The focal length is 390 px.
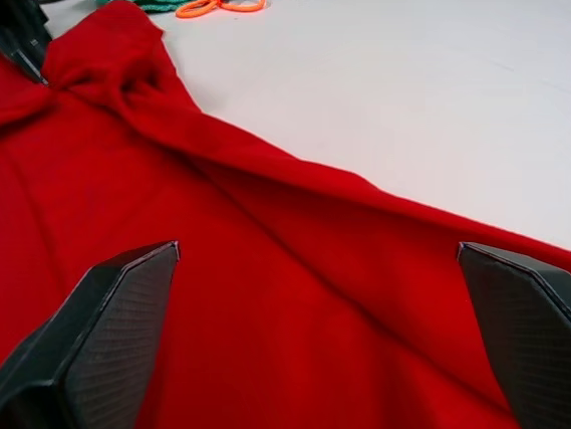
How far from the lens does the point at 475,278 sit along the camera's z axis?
0.094m

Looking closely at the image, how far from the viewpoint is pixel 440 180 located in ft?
0.653

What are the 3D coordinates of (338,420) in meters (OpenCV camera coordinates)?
(0.017, 0.064, 0.121)

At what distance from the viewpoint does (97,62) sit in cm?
27.4

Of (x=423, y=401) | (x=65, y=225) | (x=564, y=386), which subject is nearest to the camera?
(x=564, y=386)

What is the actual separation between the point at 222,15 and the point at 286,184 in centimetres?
29.6

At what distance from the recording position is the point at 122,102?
0.242 meters

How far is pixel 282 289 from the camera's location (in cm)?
15.9

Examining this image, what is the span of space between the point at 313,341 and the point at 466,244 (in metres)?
0.066

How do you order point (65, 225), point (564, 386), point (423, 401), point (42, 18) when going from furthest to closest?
point (42, 18) → point (65, 225) → point (423, 401) → point (564, 386)

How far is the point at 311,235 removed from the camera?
17.1 centimetres

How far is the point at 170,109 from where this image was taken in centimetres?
23.2

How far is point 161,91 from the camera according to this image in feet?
0.867

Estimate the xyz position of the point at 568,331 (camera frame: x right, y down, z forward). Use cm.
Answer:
(4.5, 1.8, 6.0)

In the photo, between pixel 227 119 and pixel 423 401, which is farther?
pixel 227 119

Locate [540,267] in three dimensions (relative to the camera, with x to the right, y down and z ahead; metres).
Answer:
(0.049, 0.010, 0.074)

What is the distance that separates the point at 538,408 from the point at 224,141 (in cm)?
18.0

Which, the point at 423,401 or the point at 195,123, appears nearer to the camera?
the point at 423,401

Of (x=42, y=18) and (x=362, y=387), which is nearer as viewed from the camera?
(x=362, y=387)

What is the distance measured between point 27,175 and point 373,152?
190mm

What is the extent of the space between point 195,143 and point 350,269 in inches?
4.33

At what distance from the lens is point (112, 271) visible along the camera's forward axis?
0.244 feet
